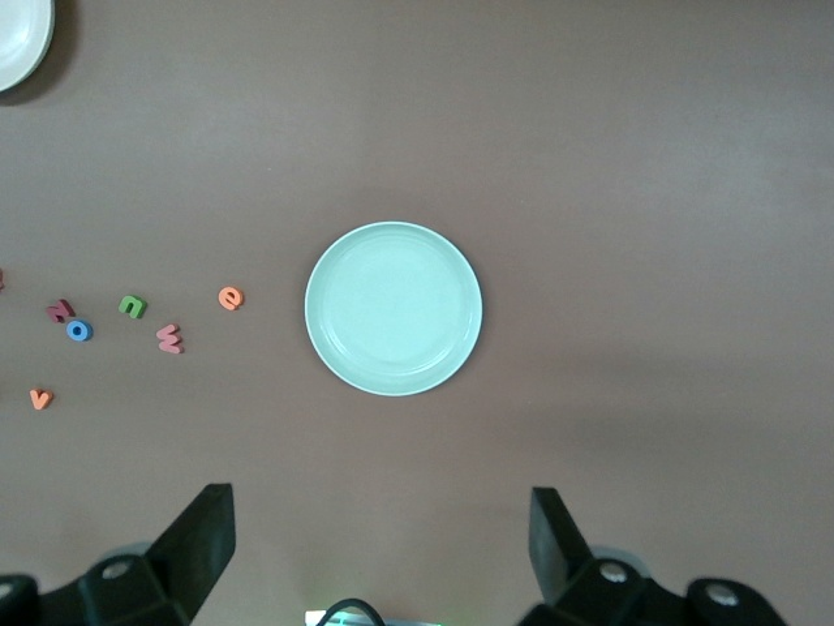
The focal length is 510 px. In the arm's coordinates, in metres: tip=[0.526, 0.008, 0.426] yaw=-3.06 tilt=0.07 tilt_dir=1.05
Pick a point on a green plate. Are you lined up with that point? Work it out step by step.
Green plate: pixel (394, 309)
Going straight down, the gripper lands at: (422, 302)
Offset right in the image ≈ -0.032 m
Offset up in the image ≈ -0.007 m
Image right, in the arm's axes = (cos(yaw), sin(yaw)) = (cos(-3.06), sin(-3.06)) = (-0.997, -0.082)
Image up, in the arm's axes = (-sin(yaw), cos(yaw)) = (0.082, -0.997)
Move = offset right × image right + offset up × image up = -0.032 × (-0.997, -0.082) + (-0.007) × (0.082, -0.997) = (0.031, 0.010) m
Goal = tip + move = (0.526, 0.008) + (0.031, 0.010) = (0.557, 0.018) m
Length of the move = √(0.031² + 0.010²) = 0.033 m
Lined up (within 0.02 m)? 0.033 ≥ 0.02, so no
